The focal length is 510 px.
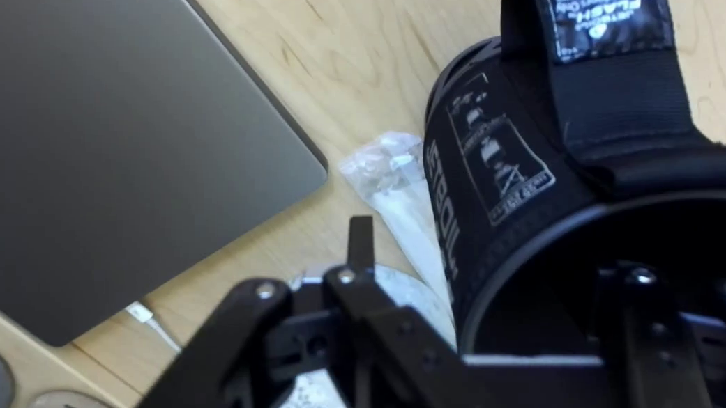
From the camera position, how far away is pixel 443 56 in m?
0.279

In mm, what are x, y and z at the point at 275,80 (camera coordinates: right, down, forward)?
(-49, -70, 287)

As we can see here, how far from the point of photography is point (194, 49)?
26.5 cm

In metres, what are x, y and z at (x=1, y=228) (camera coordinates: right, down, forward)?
(-0.225, 0.015, 0.321)

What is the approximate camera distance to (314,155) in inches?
11.77

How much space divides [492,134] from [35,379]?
39.1 centimetres

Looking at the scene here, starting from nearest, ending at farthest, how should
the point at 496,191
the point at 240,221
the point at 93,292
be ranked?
1. the point at 496,191
2. the point at 240,221
3. the point at 93,292

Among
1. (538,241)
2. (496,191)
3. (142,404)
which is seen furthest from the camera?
(496,191)

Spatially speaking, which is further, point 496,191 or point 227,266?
point 227,266

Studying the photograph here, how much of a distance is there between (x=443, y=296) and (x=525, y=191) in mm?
228

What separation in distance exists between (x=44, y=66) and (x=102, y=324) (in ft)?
0.651

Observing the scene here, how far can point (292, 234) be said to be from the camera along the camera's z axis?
34.2cm

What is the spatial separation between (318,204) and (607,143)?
0.214 m

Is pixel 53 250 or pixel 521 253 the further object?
pixel 53 250

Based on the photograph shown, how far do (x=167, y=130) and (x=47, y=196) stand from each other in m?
0.091

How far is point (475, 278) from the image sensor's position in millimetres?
143

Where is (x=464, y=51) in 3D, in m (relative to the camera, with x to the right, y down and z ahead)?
(0.052, -0.079, 0.262)

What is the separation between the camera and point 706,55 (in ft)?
0.911

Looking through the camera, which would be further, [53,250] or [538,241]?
[53,250]

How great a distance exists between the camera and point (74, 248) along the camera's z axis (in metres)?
0.329

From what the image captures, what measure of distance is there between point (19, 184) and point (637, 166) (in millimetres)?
327

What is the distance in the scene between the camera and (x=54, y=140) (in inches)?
11.48

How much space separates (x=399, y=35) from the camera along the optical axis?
0.274 m
